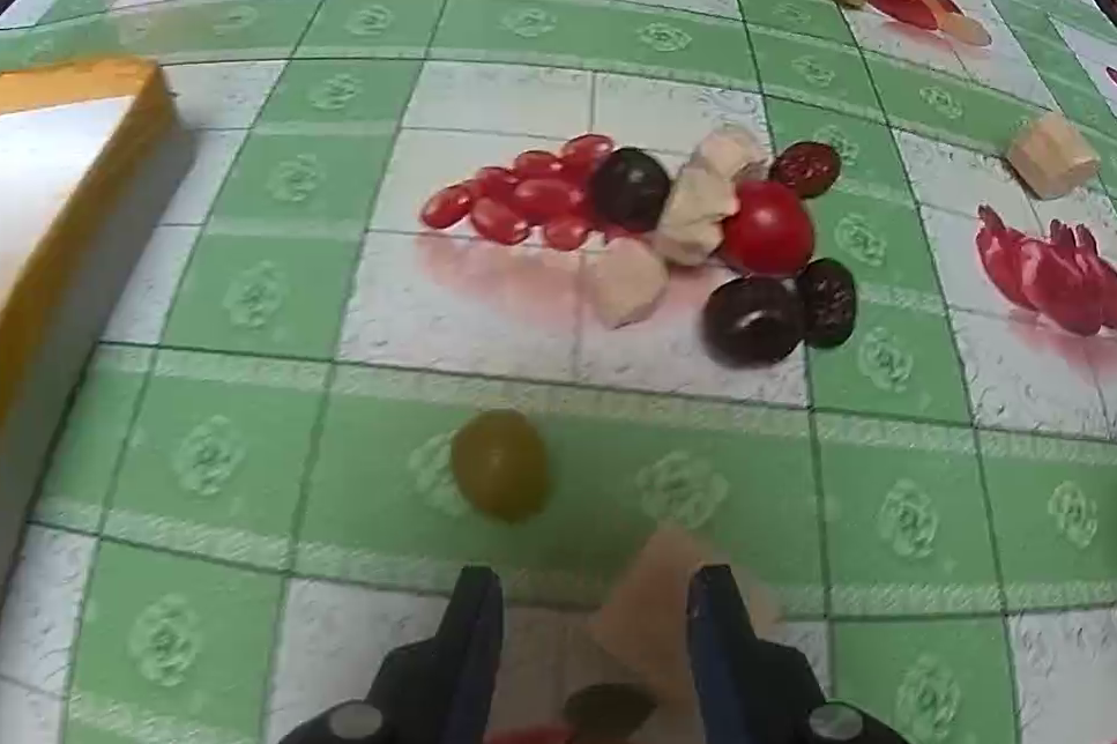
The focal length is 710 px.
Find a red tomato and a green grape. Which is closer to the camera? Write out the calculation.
Red tomato: pixel (767, 227), depth ~ 19.5 cm
Green grape: pixel (501, 466), depth ~ 16.0 cm
Compare the depths: 16.0 < 19.5
Answer: green grape
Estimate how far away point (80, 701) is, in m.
0.133
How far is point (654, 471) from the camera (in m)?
0.184
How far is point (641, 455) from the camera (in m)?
0.185
